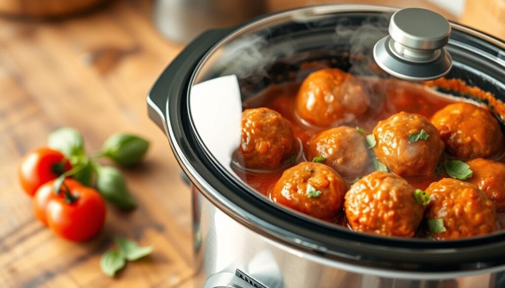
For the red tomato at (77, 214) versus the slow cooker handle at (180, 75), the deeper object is the red tomato.
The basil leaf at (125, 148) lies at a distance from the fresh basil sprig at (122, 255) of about 4in.
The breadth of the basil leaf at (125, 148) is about 1in.
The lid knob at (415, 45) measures 2in across.
